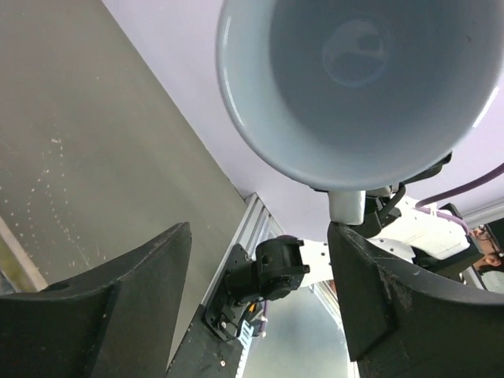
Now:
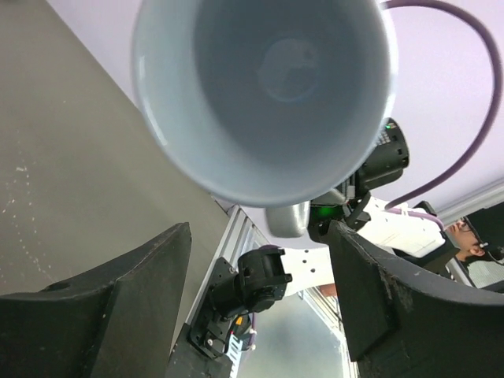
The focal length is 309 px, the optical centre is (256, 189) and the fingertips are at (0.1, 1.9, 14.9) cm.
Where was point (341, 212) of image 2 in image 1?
[375, 204]
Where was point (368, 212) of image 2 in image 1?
[399, 208]
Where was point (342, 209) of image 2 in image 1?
[376, 202]
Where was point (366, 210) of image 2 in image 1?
[397, 206]
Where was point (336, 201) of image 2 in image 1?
[382, 193]
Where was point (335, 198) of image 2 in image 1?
[383, 190]
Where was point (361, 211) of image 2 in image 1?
[393, 206]
